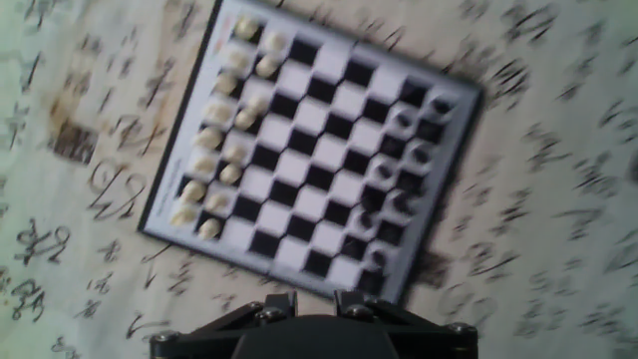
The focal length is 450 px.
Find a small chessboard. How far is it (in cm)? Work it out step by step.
Pixel: (322, 125)
Edge pixels: (179, 110), (438, 199)
Size in the image = √((438 − 179)² + (199 − 110)²) = 274 px
Physical size ≈ 21.6 cm
Depth = focal length × physical size / size in the image = 450 × 21.6 / 274 = 35.5 cm
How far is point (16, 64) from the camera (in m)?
0.359
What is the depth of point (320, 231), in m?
0.362
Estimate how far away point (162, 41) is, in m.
0.360
